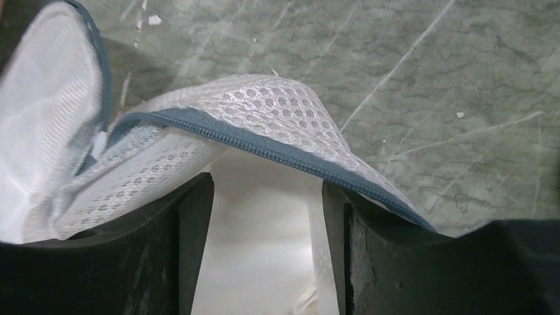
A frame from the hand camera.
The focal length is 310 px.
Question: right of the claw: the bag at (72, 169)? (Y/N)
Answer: N

